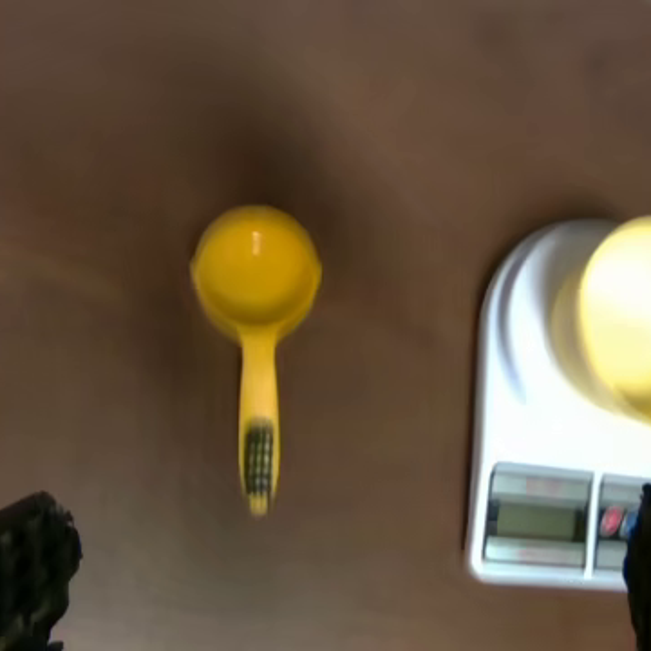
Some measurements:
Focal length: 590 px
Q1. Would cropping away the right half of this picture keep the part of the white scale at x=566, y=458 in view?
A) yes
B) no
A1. B) no

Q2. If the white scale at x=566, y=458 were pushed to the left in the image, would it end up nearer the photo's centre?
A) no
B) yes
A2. B) yes

